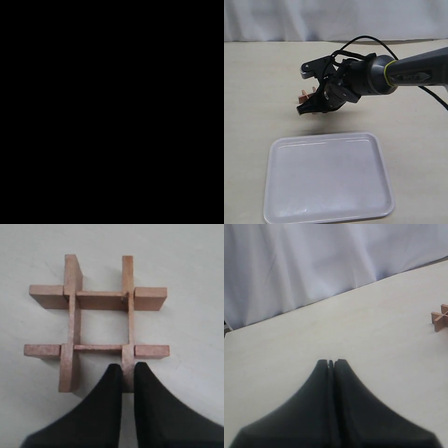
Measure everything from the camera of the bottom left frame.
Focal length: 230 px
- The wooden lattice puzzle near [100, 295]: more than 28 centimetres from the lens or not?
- No.
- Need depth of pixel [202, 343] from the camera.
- The camera sees pixel [202, 343] at a depth of 14.3 centimetres.
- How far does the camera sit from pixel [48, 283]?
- Pixel [48, 283] is at a depth of 15.2 centimetres.
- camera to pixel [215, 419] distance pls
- The z-distance from the camera to pixel [215, 419] is 13.5 centimetres.
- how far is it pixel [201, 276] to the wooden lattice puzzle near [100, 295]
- The actual distance between pixel [201, 276] and the wooden lattice puzzle near [100, 295] is close to 7.6 centimetres.
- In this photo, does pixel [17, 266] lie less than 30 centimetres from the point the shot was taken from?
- Yes.
